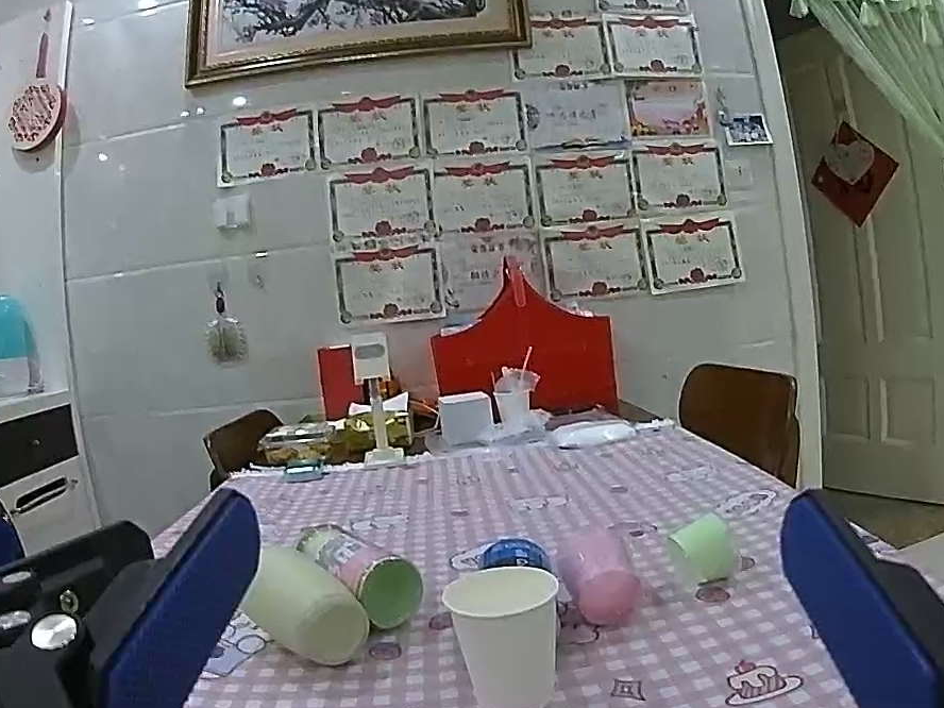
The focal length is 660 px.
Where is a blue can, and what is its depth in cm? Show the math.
Position in the image: (511, 548)
Opposite edges: (482, 552), (547, 554)
Size in pixels = √((547 − 482)² + (554 − 552)²) = 65 px
Real size ≈ 5.3 cm
Distance from the camera = focal length × real size ÷ size in pixels = 660 × 5.3 ÷ 65 = 53.8 cm
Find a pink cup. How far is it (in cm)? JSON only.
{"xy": [594, 568], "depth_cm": 48.9}
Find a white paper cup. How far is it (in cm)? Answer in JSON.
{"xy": [500, 610], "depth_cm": 37.0}
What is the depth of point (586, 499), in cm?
83.4
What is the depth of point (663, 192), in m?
1.75
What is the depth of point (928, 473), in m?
2.17
